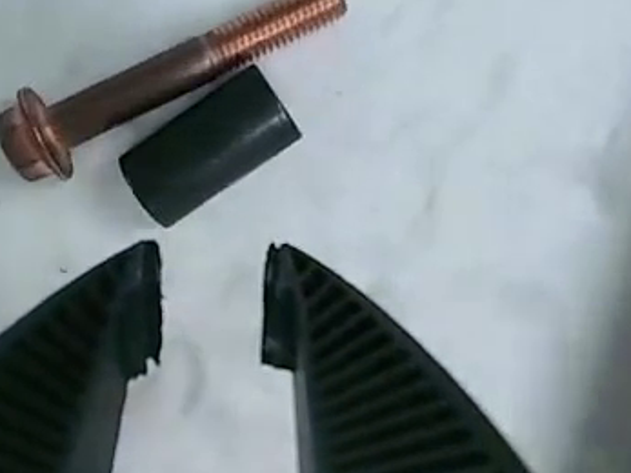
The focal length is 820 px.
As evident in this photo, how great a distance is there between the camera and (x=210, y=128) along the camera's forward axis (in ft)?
0.49

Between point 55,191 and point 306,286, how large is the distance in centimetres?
7.0

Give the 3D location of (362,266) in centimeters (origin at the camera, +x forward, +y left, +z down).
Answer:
(16.8, -0.9, 0.6)

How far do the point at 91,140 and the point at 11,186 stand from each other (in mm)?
20

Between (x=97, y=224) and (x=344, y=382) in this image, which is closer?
(x=344, y=382)

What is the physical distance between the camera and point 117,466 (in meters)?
0.17

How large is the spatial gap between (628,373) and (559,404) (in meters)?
0.01

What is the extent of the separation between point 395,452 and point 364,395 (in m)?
0.01

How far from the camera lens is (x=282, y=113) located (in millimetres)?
150

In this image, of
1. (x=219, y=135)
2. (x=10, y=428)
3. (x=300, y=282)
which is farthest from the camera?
(x=219, y=135)

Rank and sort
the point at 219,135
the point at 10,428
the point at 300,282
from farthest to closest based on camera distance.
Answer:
the point at 219,135, the point at 300,282, the point at 10,428

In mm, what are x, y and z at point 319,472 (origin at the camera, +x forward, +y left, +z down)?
(93, 0, 26)

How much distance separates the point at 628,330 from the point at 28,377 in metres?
0.12

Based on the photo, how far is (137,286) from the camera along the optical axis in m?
0.12

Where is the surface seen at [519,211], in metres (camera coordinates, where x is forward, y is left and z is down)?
(0.166, -0.040, -0.005)

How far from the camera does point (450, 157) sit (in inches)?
6.51

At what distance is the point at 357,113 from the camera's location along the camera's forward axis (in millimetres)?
165

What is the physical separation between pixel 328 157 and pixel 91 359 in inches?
2.92

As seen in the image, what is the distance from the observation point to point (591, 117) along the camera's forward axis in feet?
0.54

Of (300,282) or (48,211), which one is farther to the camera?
(48,211)

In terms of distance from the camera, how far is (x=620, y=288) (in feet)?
0.55

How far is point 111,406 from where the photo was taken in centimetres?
11.3
